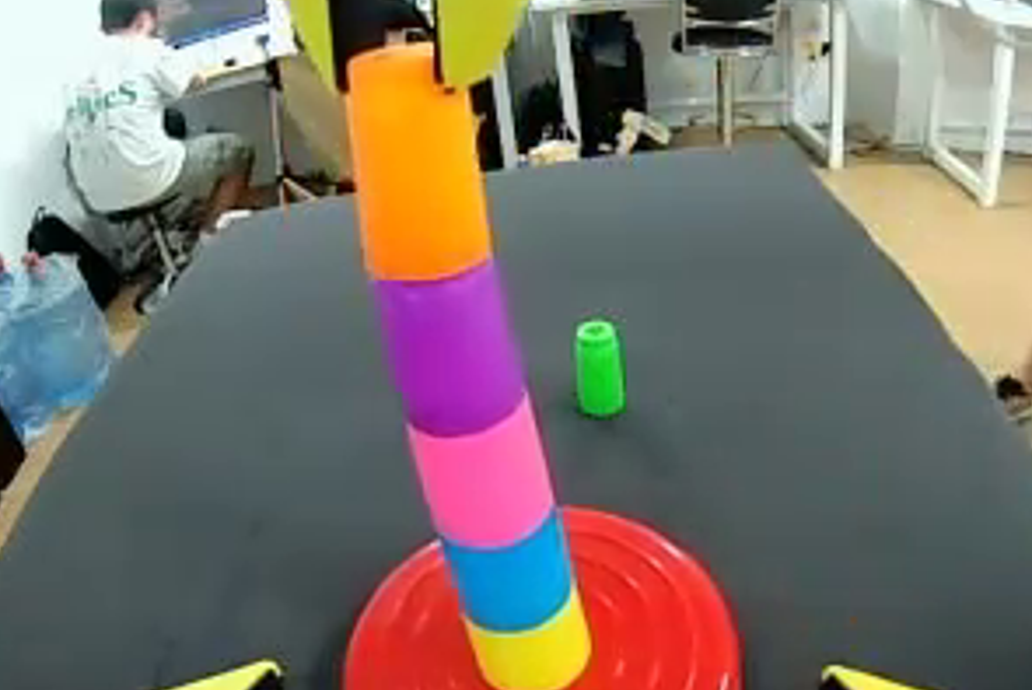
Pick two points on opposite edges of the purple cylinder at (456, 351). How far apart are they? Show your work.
True size ≈ 3.4 cm
Edge pixels: (389, 365), (512, 340)
Size in the image = √((512 − 389)² + (365 − 340)²) = 126 px
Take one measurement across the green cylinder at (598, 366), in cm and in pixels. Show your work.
True size ≈ 5.7 cm
Edge pixels: (594, 319), (603, 414)
Size in the image = √((603 − 594)² + (414 − 319)²) = 95 px
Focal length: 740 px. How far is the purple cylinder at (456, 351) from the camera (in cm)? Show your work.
Distance = focal length × true size ÷ size in the image = 740 × 3.4 ÷ 126 = 20.0 cm
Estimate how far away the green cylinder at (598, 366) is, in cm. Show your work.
Distance = focal length × true size ÷ size in the image = 740 × 5.7 ÷ 95 = 44.4 cm
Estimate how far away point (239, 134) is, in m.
2.457
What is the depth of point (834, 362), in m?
0.469
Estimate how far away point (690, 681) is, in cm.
27.4
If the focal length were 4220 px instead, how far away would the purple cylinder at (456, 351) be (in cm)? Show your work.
Distance = focal length × true size ÷ size in the image = 4220 × 3.4 ÷ 126 = 113.9 cm
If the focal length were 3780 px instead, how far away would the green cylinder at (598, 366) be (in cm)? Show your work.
Distance = focal length × true size ÷ size in the image = 3780 × 5.7 ÷ 95 = 226.8 cm
